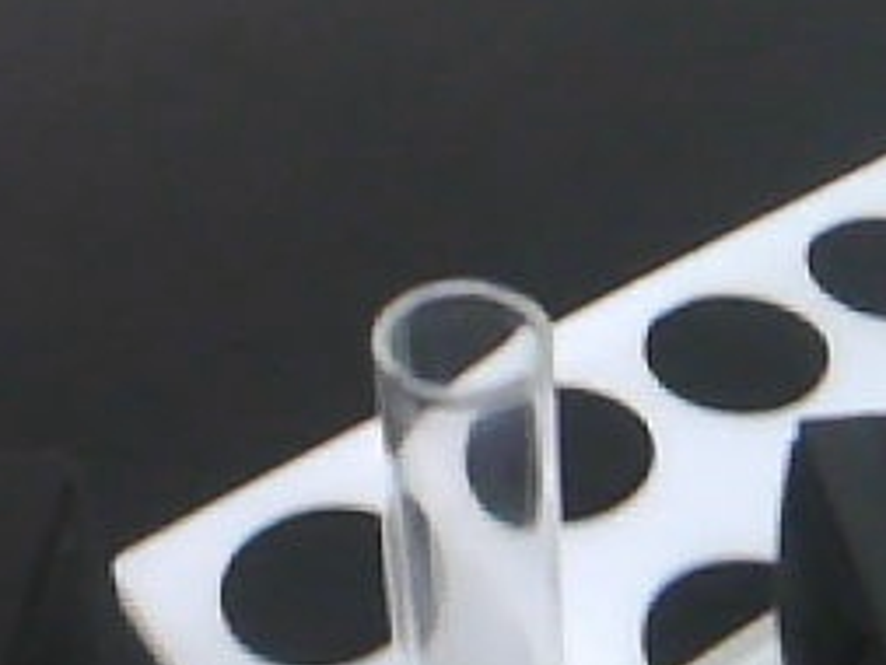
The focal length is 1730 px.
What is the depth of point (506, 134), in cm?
42.5
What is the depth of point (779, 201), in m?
0.399
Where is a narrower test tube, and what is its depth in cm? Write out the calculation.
Pixel: (464, 351)
Edges: (391, 609), (559, 599)
Apparent size = √((559 - 391)² + (609 - 599)²) = 168 px
Actual size ≈ 1.5 cm
Distance from the camera = focal length · actual size / apparent size = 1730 · 1.5 / 168 = 15.4 cm
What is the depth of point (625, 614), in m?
0.185
